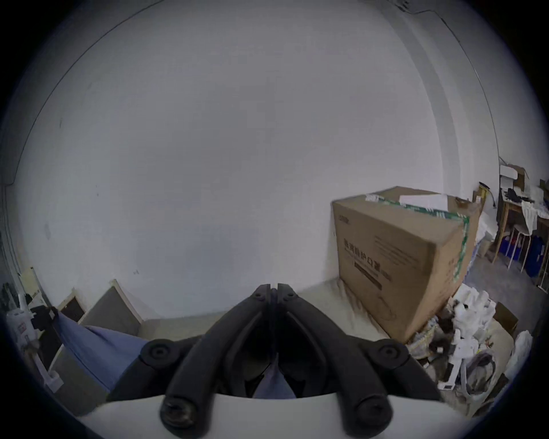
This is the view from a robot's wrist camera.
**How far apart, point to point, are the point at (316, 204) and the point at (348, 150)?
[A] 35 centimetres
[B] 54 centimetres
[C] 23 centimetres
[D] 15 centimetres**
A

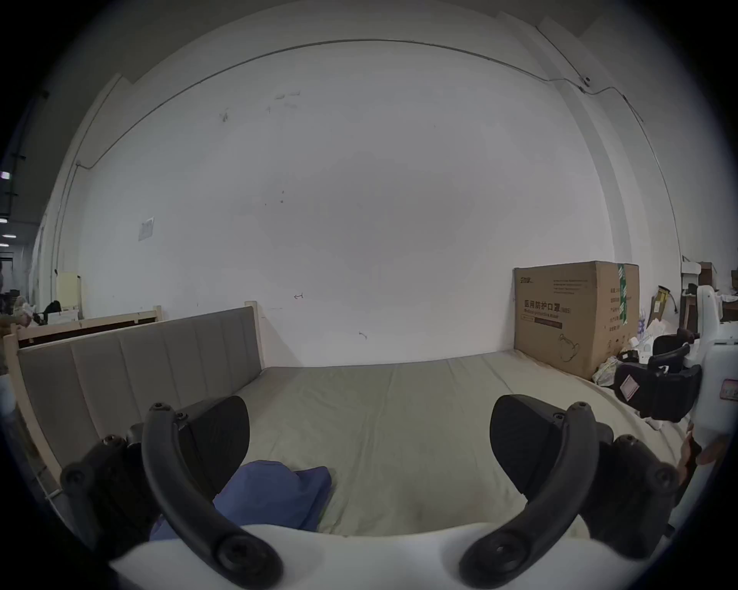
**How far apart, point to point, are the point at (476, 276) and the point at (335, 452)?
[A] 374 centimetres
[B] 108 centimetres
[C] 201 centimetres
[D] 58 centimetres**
B

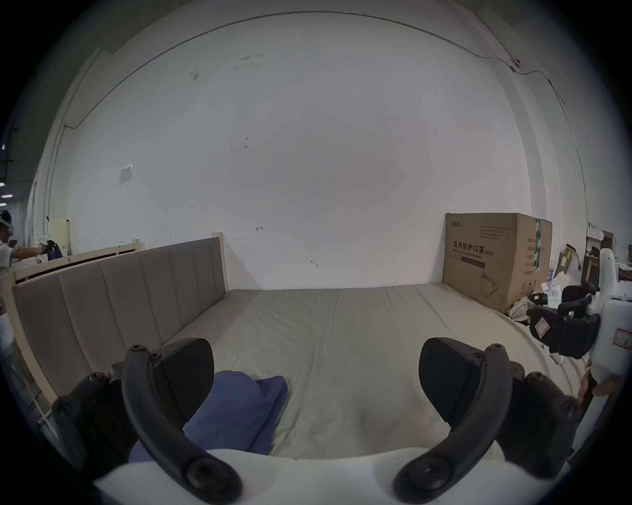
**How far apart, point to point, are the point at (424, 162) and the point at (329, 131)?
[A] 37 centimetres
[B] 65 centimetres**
B

